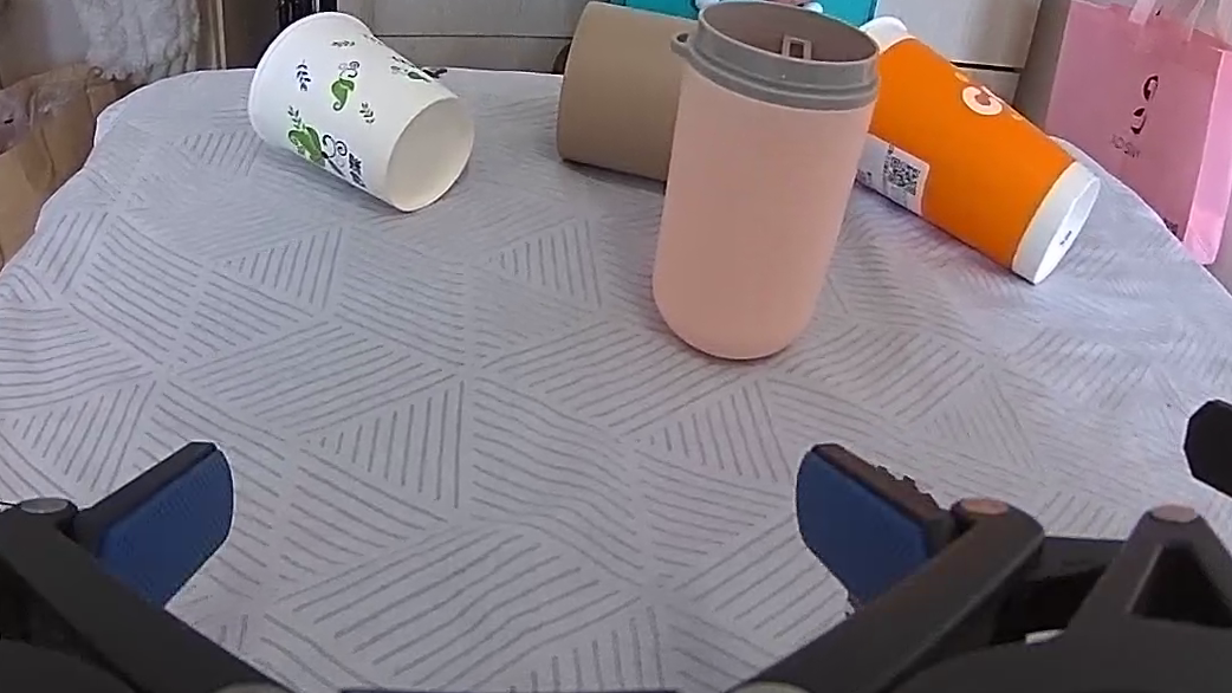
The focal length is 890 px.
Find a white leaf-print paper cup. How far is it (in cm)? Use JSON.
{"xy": [360, 108], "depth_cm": 34.9}
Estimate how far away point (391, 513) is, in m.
0.23
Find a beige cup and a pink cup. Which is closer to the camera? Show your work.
Beige cup: pixel (620, 90), depth ≈ 37.6 cm
Pink cup: pixel (762, 179), depth ≈ 25.9 cm
Comparison: 25.9 < 37.6
Closer to the camera: pink cup
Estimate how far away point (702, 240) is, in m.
0.28
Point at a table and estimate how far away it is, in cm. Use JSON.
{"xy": [448, 368], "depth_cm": 28.9}
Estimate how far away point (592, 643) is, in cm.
20.0
